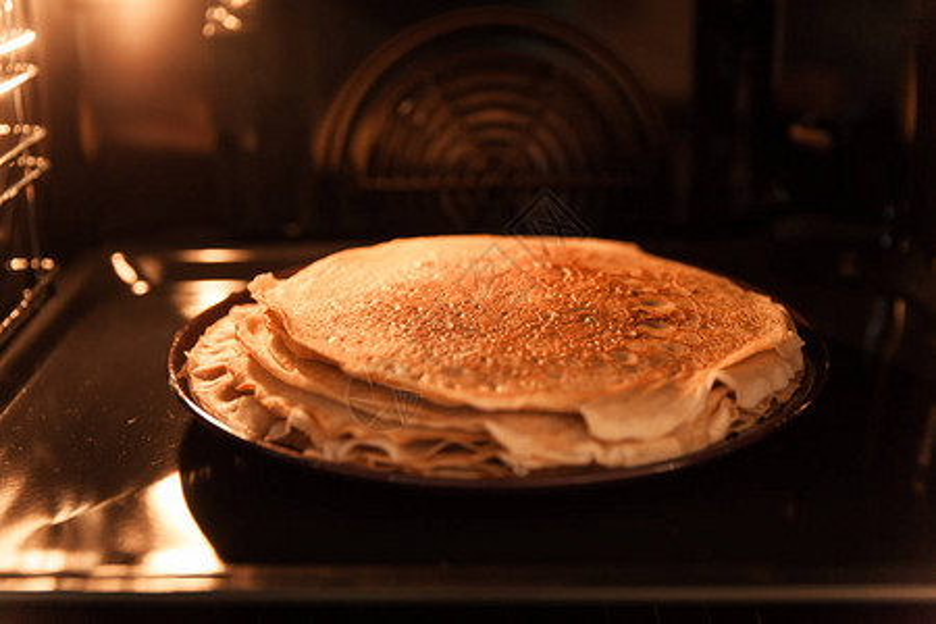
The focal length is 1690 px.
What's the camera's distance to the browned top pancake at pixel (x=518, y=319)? 69.1 centimeters
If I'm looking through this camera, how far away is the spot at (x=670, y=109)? 92.1 centimeters
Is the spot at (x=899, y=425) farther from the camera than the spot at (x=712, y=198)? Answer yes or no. No
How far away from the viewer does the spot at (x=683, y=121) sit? 92.4 centimeters
